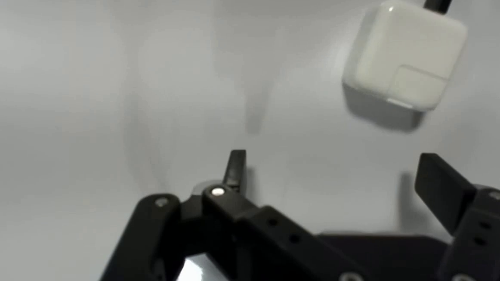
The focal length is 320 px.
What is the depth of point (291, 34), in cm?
16.9
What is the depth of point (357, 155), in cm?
18.7
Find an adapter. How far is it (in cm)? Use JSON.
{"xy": [408, 55], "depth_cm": 14.6}
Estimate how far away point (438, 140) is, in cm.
19.0
